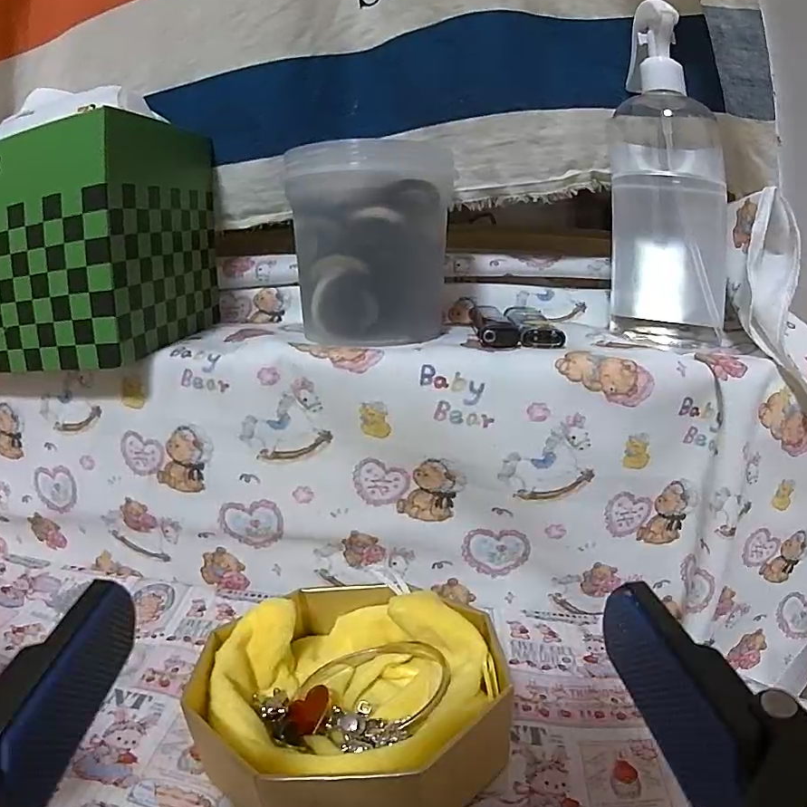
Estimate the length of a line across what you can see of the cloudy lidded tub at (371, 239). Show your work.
Real span ≈ 7.9 cm
Edge pixels: (294, 242), (446, 242)
Span in pixels = 446 − 294 = 152 px
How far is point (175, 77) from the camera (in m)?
0.31
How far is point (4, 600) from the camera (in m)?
0.28
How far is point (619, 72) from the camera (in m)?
0.28
